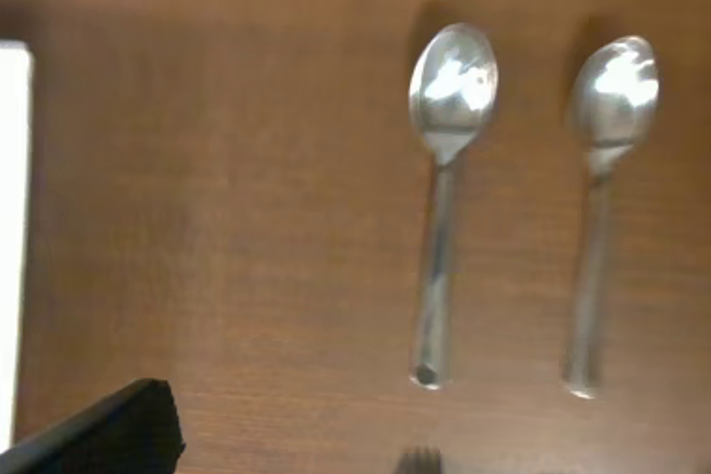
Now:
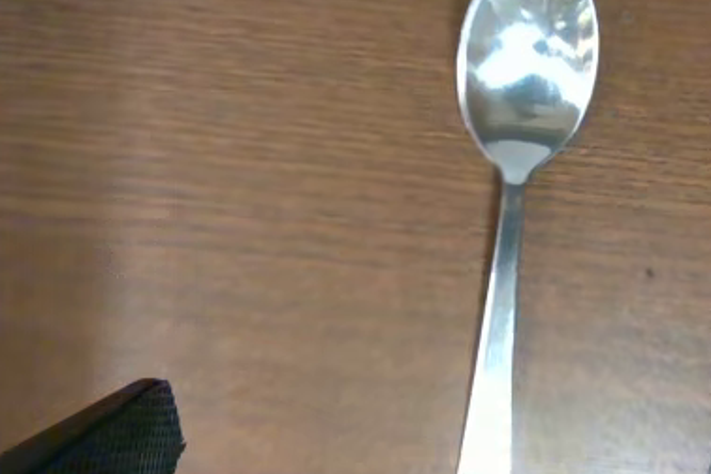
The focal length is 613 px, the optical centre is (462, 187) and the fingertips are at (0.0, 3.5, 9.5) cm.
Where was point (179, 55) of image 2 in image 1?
[240, 87]
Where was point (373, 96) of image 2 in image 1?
[360, 114]
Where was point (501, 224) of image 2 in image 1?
[437, 188]
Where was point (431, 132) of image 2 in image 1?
[394, 135]
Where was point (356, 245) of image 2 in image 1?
[348, 201]
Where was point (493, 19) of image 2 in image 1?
[437, 59]
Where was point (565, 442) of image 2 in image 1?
[478, 325]
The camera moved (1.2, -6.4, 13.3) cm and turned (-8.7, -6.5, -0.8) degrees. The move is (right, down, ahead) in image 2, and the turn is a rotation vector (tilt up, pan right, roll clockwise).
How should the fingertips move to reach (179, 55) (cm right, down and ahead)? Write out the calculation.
Same point in image 1: (240, 87)
Lens distortion: small
With the camera's turn undone = (240, 87) rotated by (8.7, 6.5, 0.8) degrees = (311, -9)
Shift in x = 311 - 179 = 132 px
Pixels from centre = 311 - 462 = -151 px
Depth = (focal length * move right - pixels from centre * move ahead) / shift = (613 * 1.2 - (-151) * 13.3) / 132 = (735.6 - (-2008.3)) / 132 = 2743.9 / 132 = 20.8 cm
Right of the camera = (x - centre x) * depth / focal length = (179 - 462) * 20.8 / 613 = -9.6 cm
Down from the camera = (y - centre y) * depth / focal length = (55 - 187) * 20.8 / 613 = -4.5 cm
From the fingertips = (right, down, depth) - fingertips = (-9.6, -4.5, 20.8) - (0.0, 3.5, 9.5) = (-9.6, -8.0, 11.3) cm
Between the fingers? no
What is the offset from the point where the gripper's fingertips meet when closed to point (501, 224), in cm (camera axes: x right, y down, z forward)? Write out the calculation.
Same point in image 1: (437, 188)
Lens distortion: small
With the camera's turn undone = (437, 188) rotated by (8.7, 6.5, 0.8) degrees = (508, 94)
Shift in y = 94 - 224 = -130 px
Pixels from centre = 94 - 187 = -93 px
Depth = (focal length * move down - pixels from centre * move ahead) / shift = (613 * (-6.4) - (-93) * 13.3) / (-130) = (-3923.2 - (-1236.9)) / (-130) = -2686.3 / (-130) = 20.7 cm
Right of the camera = (x - centre x) * depth / focal length = (501 - 462) * 20.7 / 613 = 1.3 cm
Down from the camera = (y - centre y) * depth / focal length = (224 - 187) * 20.7 / 613 = 1.2 cm
From the fingertips = (right, down, depth) - fingertips = (1.3, 1.2, 20.7) - (0.0, 3.5, 9.5) = (1.3, -2.3, 11.2) cm
Between the fingers? no
